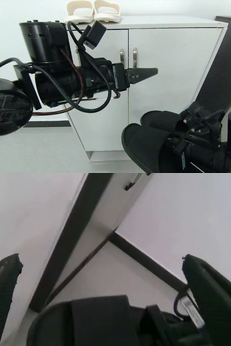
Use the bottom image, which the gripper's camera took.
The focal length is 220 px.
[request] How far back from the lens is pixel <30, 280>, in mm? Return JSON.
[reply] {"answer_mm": 462}
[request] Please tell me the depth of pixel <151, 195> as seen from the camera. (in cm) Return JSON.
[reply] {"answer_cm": 132.1}
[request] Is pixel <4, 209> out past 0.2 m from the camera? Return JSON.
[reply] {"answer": true}
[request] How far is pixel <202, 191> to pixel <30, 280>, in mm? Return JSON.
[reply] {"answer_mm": 1057}
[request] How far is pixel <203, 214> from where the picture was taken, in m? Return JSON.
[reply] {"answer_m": 1.206}
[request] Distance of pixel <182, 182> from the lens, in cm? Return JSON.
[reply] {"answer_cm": 128.3}
